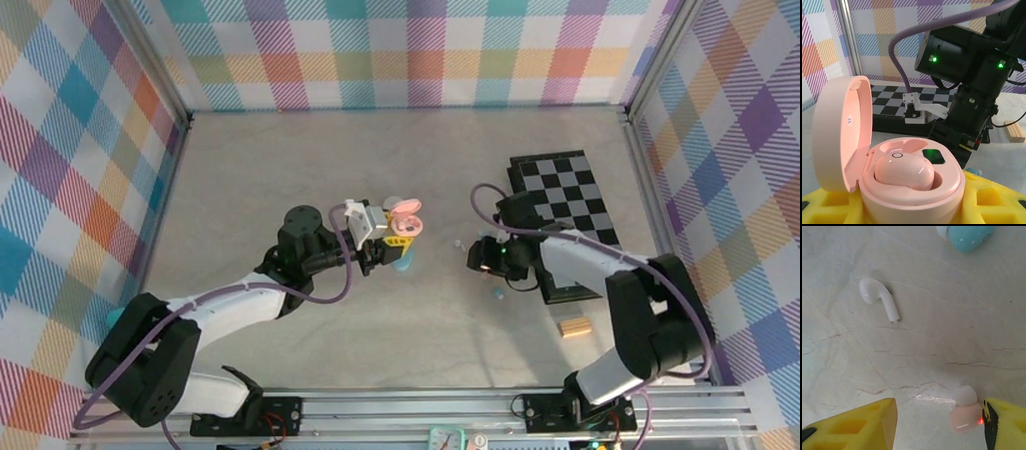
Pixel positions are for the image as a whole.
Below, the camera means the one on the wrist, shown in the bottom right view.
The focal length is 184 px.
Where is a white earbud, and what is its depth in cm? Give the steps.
Position in the image: (879, 296)
Edges: (859, 281), (896, 311)
Span in the image = √((896 - 859)² + (311 - 281)²) = 48 px
Physical span ≈ 2.8 cm
Depth = focal length · physical span / span in the image = 184 · 2.8 / 48 = 10.7 cm
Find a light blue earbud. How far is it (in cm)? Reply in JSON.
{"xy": [967, 238], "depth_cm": 8.0}
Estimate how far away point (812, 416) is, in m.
0.176
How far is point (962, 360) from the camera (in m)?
0.105
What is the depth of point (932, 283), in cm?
10.2
